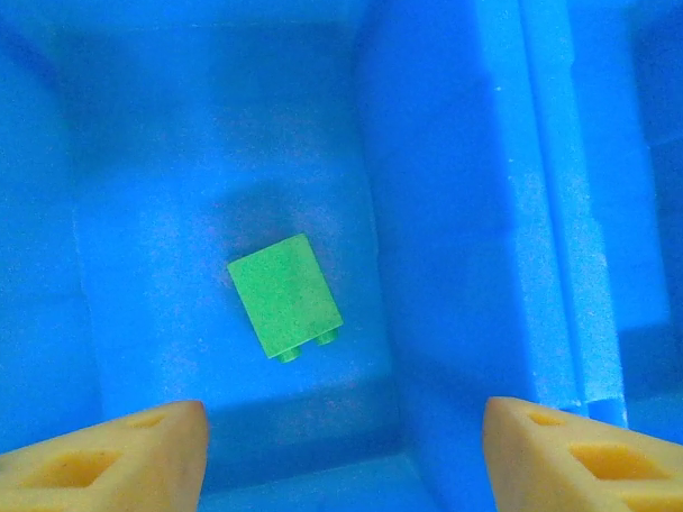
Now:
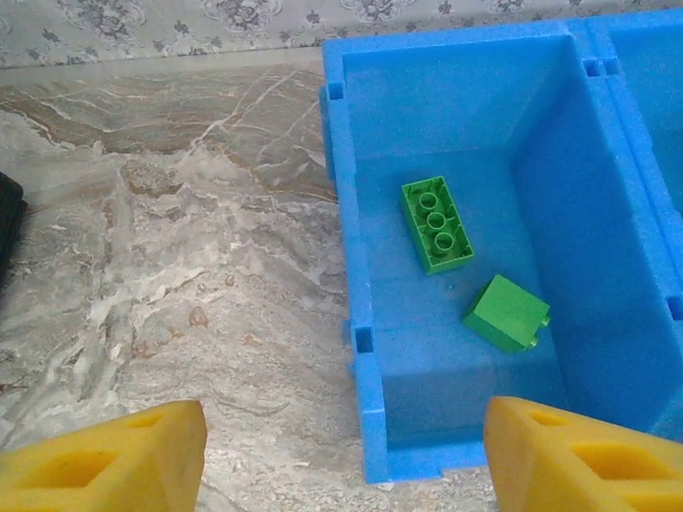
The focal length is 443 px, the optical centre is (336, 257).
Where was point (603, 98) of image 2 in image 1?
out of view
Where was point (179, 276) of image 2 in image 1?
out of view
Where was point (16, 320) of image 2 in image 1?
out of view
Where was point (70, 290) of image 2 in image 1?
out of view
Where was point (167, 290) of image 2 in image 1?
out of view
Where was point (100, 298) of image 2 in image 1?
out of view
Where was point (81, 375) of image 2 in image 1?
out of view
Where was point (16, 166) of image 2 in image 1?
out of view
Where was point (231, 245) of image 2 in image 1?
out of view
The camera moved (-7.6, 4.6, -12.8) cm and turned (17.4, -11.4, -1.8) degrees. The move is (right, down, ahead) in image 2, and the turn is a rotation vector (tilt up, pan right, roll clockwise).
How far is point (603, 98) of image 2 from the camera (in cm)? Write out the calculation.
Same point in image 1: out of view, so can't triangulate
Estimated depth ≈ 23.5 cm
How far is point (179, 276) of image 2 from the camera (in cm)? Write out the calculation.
Same point in image 1: out of view, so can't triangulate
Estimated depth ≈ 32.5 cm
